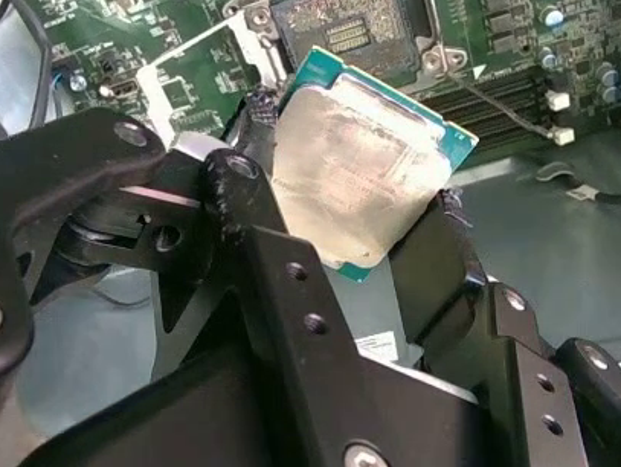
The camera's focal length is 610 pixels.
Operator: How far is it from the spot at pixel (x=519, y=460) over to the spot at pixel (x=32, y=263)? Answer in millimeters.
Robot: ~70 mm
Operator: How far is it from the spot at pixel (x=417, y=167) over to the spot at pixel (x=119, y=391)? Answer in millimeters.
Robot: ~200 mm
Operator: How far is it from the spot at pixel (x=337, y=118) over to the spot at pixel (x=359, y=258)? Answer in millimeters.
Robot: ~40 mm
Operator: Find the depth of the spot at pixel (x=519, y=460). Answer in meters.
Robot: Around 0.077 m.
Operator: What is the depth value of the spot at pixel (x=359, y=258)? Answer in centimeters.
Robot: About 15.8 cm.
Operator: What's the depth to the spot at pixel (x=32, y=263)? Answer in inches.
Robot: Around 3.3 in.
